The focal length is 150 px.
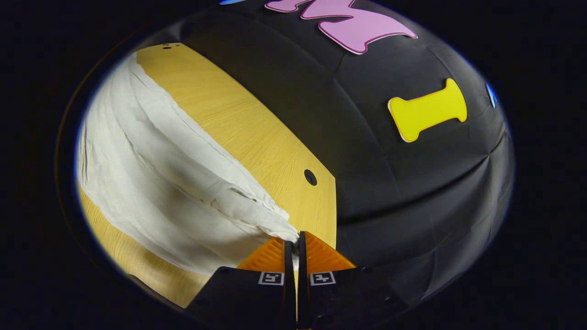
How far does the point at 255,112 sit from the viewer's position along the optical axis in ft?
1.296

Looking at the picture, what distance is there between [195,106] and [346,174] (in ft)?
1.903

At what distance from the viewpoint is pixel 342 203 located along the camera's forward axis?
1.960ft

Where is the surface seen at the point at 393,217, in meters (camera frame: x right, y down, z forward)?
(0.406, 0.225, 0.472)

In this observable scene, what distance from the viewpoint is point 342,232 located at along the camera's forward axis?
56.1 centimetres

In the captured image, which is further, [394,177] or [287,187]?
[394,177]

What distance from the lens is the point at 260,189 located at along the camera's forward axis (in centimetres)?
23.9

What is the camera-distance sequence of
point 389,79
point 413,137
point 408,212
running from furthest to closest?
point 408,212
point 413,137
point 389,79

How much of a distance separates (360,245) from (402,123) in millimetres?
553

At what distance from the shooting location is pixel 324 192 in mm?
455

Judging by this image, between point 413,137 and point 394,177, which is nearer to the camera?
point 413,137

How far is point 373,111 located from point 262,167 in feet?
1.161

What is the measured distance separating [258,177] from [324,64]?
0.359m

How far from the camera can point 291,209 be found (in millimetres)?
282

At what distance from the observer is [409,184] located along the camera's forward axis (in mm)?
465

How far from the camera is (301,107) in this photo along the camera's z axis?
42.2 cm

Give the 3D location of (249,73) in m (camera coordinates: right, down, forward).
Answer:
(-0.144, -0.350, 0.363)

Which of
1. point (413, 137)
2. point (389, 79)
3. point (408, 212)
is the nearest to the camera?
point (389, 79)

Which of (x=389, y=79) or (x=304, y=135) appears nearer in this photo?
(x=389, y=79)

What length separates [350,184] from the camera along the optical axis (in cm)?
59.1

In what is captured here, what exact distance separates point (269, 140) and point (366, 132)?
0.992ft

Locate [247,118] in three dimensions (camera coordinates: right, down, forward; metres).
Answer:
(-0.121, -0.149, 0.348)

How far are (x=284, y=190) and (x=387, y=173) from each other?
1.470ft
